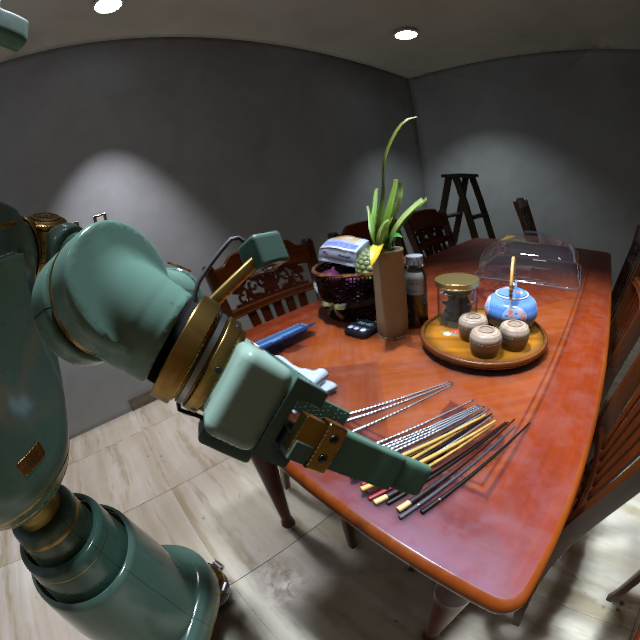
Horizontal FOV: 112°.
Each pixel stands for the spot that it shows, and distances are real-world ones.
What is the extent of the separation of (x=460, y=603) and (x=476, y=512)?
30.9 cm

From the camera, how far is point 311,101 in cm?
235.8

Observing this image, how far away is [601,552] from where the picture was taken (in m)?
0.605

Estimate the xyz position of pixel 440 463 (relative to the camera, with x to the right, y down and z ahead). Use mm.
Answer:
(156, 185, 374)

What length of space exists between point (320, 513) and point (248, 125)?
2.437 meters

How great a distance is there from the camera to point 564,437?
34.9 centimetres

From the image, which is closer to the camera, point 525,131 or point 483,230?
point 525,131

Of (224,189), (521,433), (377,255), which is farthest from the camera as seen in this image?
(224,189)

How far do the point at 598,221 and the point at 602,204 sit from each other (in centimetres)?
17.5

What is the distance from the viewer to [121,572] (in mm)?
421

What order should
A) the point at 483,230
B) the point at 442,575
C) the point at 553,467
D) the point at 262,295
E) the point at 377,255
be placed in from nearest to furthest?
the point at 442,575 → the point at 553,467 → the point at 377,255 → the point at 262,295 → the point at 483,230

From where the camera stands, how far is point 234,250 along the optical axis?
7.333ft

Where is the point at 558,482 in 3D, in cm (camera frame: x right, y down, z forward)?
(29.1, 19.8, 28.8)

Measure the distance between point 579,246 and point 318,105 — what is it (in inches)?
111.34

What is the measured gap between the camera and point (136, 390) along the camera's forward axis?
192.7cm

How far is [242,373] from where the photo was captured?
0.146m

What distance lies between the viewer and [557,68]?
1856 mm

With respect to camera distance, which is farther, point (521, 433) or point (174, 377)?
point (521, 433)

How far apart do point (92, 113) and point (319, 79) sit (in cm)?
191.2

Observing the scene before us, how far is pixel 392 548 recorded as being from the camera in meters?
0.280

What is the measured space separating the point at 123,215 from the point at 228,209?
73.8 centimetres

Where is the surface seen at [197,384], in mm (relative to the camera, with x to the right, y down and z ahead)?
(-65, 34, 163)

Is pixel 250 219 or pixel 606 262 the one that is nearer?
pixel 606 262
